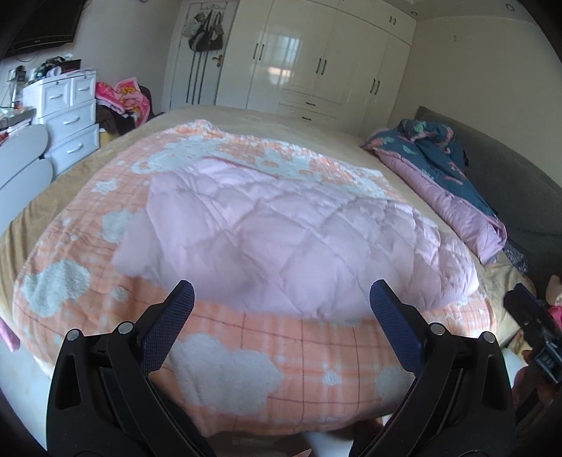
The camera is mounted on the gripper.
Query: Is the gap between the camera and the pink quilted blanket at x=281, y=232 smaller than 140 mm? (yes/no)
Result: no
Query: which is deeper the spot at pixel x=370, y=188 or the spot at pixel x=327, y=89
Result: the spot at pixel x=327, y=89
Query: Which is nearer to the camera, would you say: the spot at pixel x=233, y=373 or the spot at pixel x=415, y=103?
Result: the spot at pixel x=233, y=373
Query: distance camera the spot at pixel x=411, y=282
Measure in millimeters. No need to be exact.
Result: around 249 mm
